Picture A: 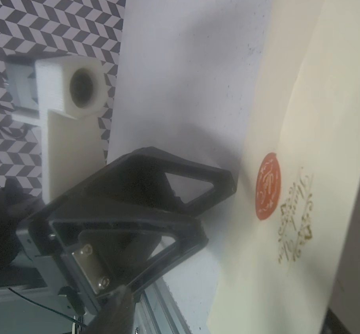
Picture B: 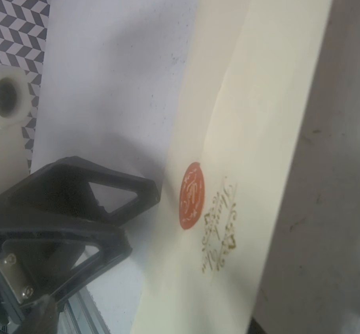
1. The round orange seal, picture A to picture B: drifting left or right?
Left.
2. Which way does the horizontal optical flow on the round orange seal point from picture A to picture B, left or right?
Left.
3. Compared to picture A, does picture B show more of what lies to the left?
No.
